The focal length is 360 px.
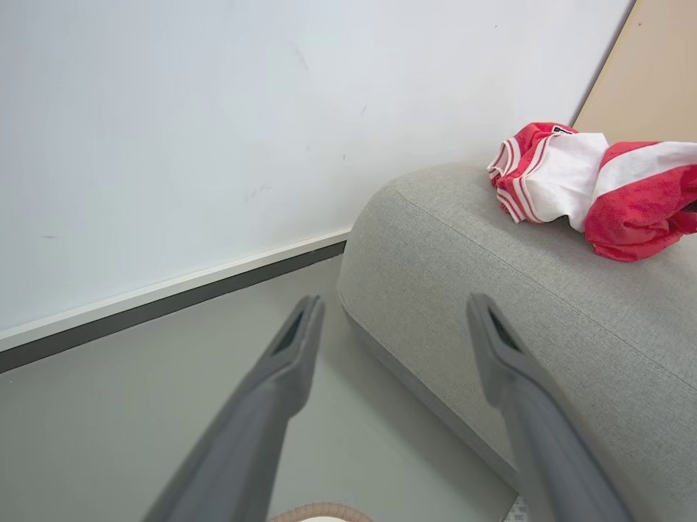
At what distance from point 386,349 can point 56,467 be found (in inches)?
17.26

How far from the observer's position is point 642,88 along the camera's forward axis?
3.801 ft

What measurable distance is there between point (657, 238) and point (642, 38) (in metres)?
1.28

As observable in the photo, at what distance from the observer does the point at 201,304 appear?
0.69 m

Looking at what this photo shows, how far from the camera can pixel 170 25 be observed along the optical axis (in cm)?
43.8

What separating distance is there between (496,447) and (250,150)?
570 millimetres

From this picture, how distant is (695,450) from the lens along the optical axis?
0.907 feet

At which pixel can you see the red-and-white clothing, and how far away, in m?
[598,192], 0.351 m

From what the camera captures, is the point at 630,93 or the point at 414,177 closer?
the point at 414,177

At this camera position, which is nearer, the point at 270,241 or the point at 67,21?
the point at 67,21

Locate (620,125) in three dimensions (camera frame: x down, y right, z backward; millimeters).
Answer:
(-526, 1036, -1242)

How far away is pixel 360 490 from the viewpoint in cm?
46.5

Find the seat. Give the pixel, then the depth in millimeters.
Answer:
(576, 326), 340 millimeters

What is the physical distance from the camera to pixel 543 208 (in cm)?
38.3

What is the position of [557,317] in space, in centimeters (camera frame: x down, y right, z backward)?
(6.0, 22.3, -35.1)

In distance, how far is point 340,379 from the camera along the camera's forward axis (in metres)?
0.61

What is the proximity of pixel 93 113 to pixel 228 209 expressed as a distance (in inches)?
8.94

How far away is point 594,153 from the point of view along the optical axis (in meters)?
0.37

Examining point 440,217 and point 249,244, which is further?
point 249,244
